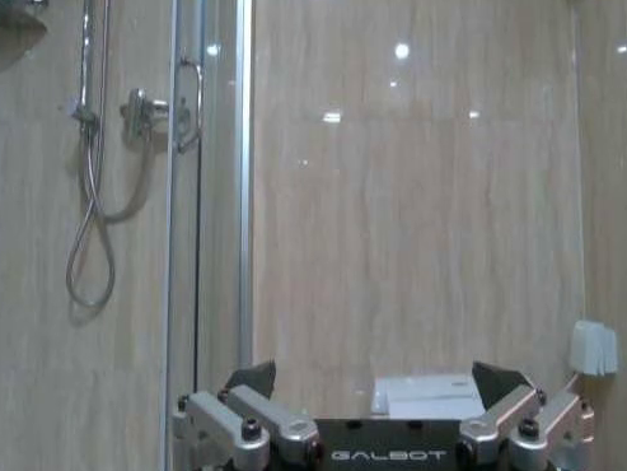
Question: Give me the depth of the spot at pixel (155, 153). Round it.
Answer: around 1.38 meters

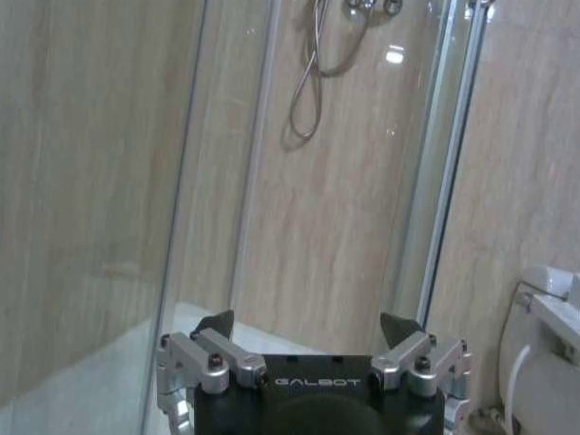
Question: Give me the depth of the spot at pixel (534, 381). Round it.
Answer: around 0.90 meters

